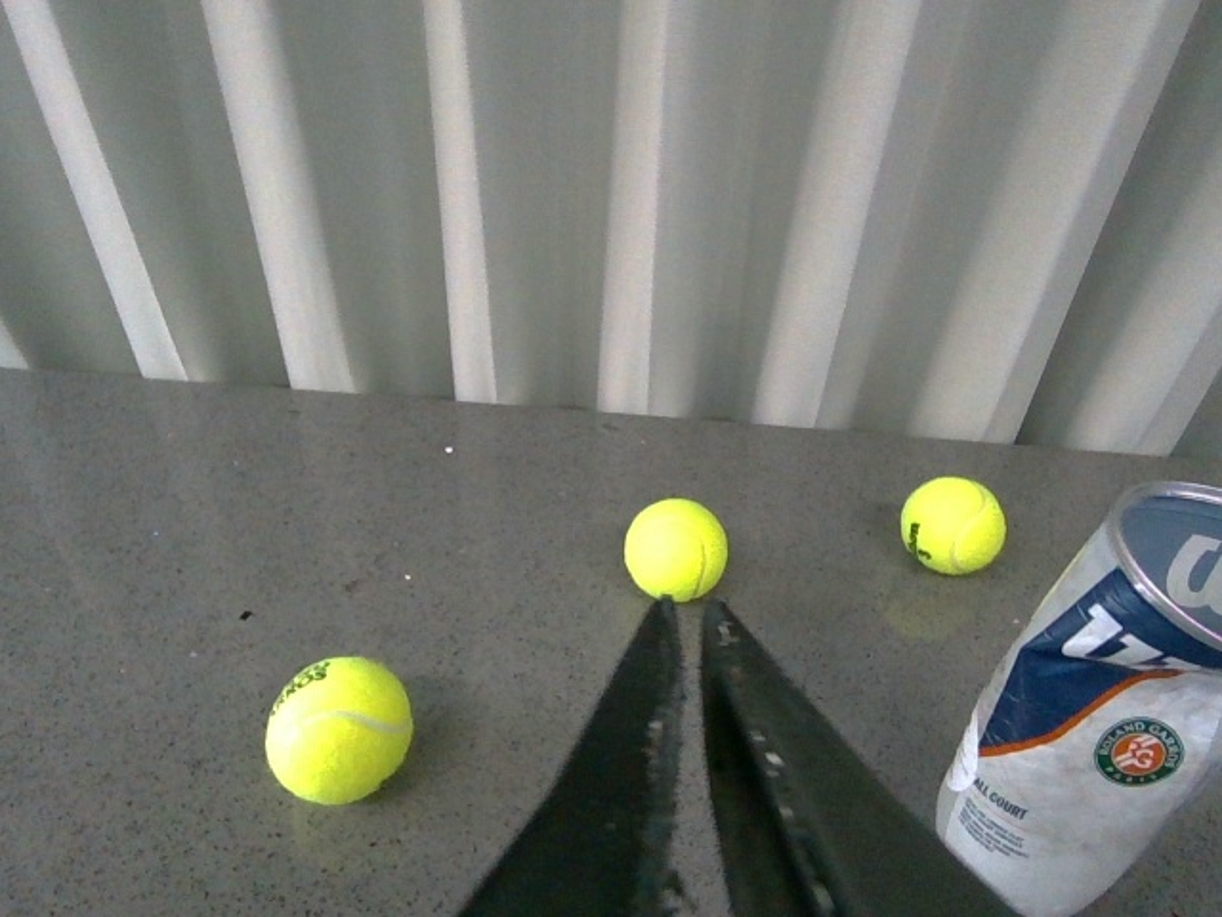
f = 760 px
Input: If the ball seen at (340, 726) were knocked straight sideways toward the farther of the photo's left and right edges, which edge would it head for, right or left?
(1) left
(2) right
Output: (2) right
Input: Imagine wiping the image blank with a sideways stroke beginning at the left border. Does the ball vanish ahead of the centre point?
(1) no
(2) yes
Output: (2) yes
